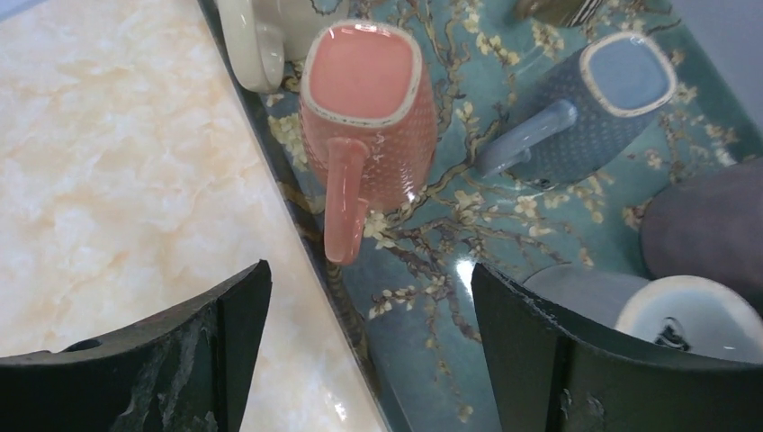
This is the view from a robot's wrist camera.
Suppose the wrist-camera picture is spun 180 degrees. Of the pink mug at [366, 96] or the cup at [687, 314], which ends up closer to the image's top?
The cup.

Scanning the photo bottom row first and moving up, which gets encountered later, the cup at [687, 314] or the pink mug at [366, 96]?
The pink mug.

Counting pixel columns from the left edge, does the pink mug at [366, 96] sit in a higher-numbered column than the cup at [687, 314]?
No.

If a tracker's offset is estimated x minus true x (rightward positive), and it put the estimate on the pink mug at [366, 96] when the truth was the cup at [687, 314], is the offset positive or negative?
Negative.

